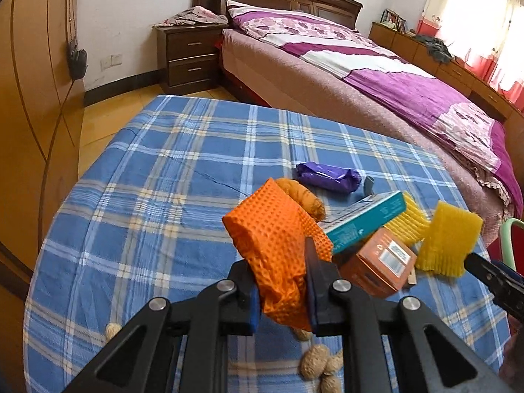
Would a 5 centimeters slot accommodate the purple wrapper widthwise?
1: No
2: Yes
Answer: 2
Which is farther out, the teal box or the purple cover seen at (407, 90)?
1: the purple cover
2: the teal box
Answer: 1
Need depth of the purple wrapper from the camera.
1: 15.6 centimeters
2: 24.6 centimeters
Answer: 2
